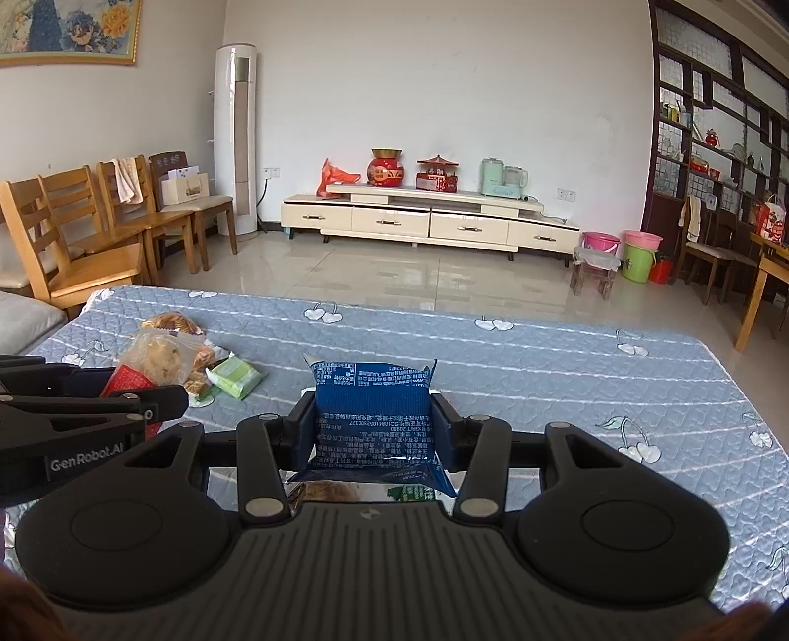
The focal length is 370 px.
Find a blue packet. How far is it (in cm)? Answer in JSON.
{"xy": [374, 420], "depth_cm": 11.9}
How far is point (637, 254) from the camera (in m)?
2.072
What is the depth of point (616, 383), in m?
0.424
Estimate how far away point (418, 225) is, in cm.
244.2
